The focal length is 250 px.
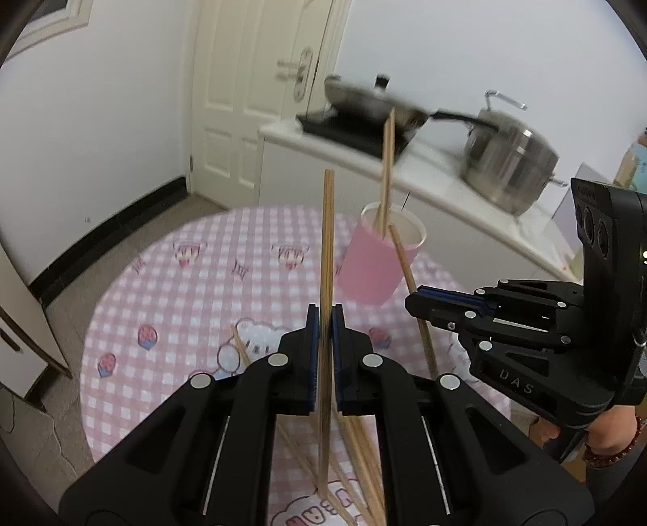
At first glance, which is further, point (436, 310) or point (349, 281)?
point (349, 281)

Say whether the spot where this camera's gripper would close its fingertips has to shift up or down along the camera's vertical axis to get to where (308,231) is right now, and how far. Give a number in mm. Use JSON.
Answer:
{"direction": "up", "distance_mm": 64}

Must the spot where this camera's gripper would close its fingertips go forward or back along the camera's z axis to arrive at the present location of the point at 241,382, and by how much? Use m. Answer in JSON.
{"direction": "back", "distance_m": 0.065}

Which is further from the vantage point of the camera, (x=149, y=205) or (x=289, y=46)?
(x=149, y=205)

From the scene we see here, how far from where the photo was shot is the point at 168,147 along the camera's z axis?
4.238ft

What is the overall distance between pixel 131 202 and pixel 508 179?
1.820 meters

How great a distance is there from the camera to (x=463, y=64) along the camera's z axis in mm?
600

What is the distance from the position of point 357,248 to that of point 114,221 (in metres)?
1.561

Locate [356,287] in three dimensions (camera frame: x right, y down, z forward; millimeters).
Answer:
(37, 46, 303)

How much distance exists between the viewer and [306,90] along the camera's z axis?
0.895 metres

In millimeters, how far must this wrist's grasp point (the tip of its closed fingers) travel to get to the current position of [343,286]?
193

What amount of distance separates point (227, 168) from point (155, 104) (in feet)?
2.087

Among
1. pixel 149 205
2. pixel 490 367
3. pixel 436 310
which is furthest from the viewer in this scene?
pixel 149 205

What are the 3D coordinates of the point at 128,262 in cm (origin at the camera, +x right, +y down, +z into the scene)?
(-105.4, 7.2, 103.4)

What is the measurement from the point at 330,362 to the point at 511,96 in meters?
1.004

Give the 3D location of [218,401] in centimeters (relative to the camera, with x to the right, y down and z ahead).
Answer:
(-3.3, 4.7, 6.2)

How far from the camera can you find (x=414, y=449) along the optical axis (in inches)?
1.65

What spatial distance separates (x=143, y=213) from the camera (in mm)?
1294

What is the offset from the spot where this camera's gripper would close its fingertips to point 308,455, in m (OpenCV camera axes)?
(-0.016, 0.151, 0.039)

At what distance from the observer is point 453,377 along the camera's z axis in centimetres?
6.4

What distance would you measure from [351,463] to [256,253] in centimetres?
28.6

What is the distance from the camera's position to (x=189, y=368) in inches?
8.07

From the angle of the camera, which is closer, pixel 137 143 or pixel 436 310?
pixel 436 310

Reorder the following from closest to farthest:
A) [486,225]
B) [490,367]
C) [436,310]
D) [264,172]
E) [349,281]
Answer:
[490,367] → [436,310] → [349,281] → [486,225] → [264,172]

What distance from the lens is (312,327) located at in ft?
0.326

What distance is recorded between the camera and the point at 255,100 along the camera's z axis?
101.9 centimetres

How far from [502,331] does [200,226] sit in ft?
1.295
